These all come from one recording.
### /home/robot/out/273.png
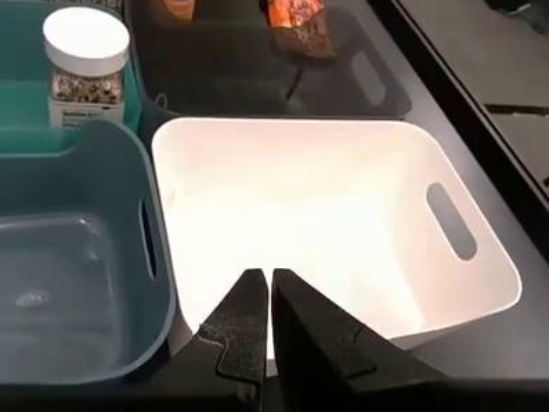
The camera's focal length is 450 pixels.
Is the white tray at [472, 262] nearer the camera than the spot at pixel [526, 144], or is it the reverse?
The white tray at [472, 262].
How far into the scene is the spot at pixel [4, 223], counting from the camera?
26 cm.
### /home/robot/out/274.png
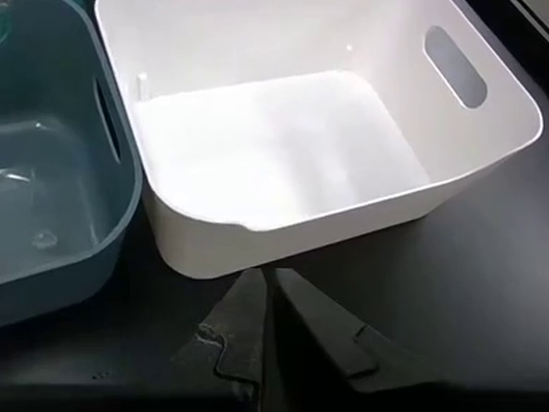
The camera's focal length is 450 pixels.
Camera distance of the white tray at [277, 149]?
28 cm.
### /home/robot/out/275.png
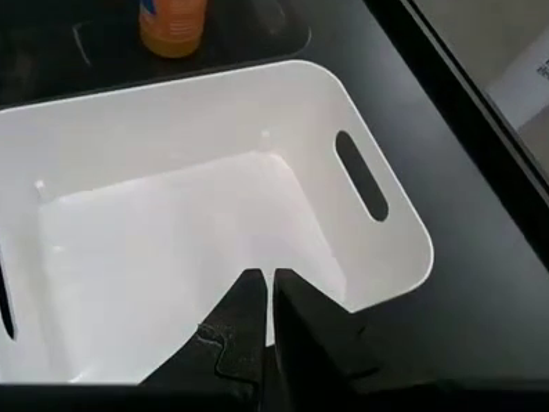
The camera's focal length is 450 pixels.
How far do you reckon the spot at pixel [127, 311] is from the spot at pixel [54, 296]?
4 cm.
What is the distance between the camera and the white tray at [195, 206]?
29 cm.
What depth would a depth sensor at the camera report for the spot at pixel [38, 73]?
30 cm.
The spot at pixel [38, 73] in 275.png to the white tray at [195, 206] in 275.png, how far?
15 cm.
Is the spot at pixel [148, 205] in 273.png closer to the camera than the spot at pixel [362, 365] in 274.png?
No.
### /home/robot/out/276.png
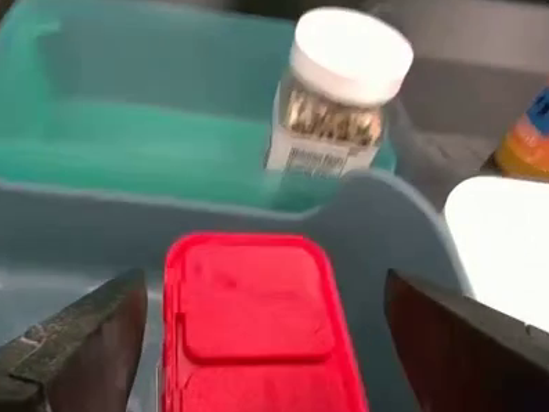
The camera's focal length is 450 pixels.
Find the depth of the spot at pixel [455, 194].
17 cm.
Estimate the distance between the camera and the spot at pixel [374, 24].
18 cm.
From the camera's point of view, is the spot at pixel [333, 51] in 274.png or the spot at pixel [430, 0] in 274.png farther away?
The spot at pixel [333, 51] in 274.png.
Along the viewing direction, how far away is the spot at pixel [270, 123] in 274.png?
29 cm.
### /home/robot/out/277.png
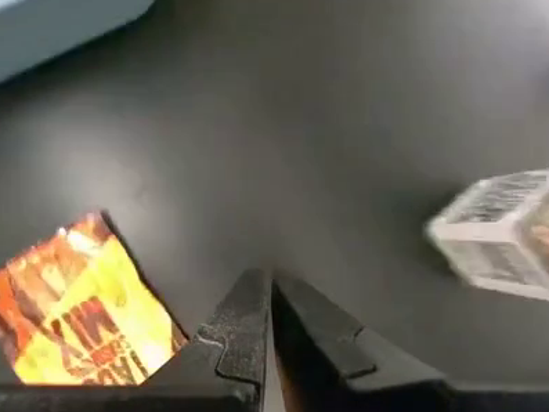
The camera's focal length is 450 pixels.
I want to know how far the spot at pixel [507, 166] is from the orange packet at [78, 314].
24 cm.
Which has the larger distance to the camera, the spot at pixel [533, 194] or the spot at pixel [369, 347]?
The spot at pixel [533, 194].
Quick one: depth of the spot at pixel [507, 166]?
26 cm.
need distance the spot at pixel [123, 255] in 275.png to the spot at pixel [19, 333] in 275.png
8 cm.
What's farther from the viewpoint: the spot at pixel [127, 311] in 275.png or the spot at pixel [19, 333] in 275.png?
The spot at pixel [127, 311] in 275.png.
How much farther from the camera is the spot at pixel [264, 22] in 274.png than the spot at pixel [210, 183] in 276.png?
9 cm.
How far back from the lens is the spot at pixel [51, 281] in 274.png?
15 cm.
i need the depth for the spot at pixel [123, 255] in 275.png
26 cm.
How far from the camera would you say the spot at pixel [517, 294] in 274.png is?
28 cm.
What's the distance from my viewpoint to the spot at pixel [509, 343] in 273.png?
34 cm.
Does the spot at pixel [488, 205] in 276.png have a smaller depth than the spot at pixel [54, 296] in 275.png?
Yes.
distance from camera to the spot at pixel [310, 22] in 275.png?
40 cm.
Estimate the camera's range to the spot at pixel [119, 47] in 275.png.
33 cm.
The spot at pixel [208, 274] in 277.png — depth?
23 cm.
